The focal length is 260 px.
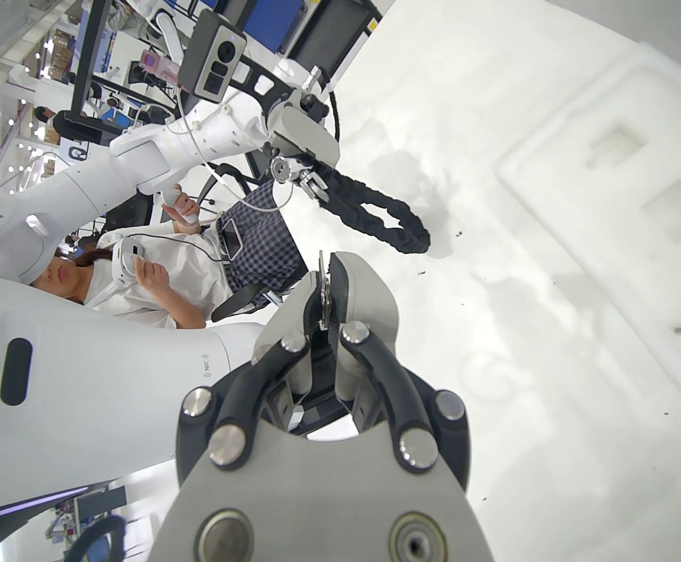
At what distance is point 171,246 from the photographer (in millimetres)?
851

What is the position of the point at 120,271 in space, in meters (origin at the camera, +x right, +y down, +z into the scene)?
(-0.641, -0.001, 0.741)

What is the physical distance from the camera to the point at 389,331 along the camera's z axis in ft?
0.316

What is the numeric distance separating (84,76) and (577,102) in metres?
1.161

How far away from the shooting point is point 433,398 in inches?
2.81

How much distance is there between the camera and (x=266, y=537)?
0.150 ft

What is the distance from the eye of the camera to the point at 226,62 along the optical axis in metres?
0.220

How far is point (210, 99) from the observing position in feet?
0.780

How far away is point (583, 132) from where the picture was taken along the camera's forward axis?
265 mm

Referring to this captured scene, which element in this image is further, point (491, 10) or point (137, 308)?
point (137, 308)

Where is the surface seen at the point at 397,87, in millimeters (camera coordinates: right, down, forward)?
(125, -357, 471)

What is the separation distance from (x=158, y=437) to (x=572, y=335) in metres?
0.561

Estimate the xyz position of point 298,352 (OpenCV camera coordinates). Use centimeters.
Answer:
(-1.1, 2.6, 8.1)

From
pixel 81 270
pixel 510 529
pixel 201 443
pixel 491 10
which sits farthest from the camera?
pixel 81 270

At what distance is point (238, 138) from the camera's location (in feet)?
1.310

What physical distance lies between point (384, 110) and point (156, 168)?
44.6 centimetres

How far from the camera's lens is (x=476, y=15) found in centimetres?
37.4

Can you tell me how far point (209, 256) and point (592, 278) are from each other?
3.053 ft

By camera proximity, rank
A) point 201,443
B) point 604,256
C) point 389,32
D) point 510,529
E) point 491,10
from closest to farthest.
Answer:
1. point 201,443
2. point 604,256
3. point 510,529
4. point 491,10
5. point 389,32

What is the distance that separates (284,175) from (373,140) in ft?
1.244

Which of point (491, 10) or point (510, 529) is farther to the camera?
point (491, 10)

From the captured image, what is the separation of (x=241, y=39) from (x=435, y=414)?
1.008 ft
